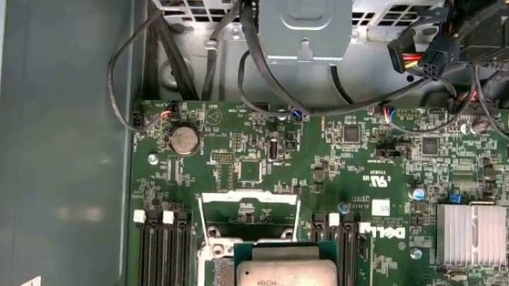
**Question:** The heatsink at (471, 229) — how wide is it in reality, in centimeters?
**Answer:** roughly 4.6 centimeters

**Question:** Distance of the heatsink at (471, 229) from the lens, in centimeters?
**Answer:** 24.9 centimeters, roughly.

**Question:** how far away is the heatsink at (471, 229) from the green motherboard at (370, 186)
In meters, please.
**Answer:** Close to 0.074 meters.

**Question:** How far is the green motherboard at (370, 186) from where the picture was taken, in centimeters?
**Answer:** That's 26.4 centimeters.

